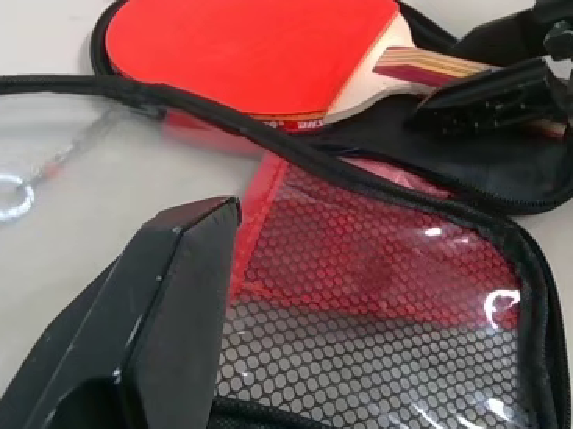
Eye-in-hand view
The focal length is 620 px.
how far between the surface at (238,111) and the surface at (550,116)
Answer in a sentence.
They're about 13.2 cm apart.
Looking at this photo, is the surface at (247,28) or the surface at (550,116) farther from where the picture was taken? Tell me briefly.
Looks like the surface at (247,28).
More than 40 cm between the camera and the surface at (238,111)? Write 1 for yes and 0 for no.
0
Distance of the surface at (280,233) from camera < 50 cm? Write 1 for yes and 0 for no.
1
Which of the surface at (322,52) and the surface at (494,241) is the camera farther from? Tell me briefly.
Probably the surface at (322,52).
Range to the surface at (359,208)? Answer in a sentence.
The camera is 23.8 cm from the surface at (359,208).
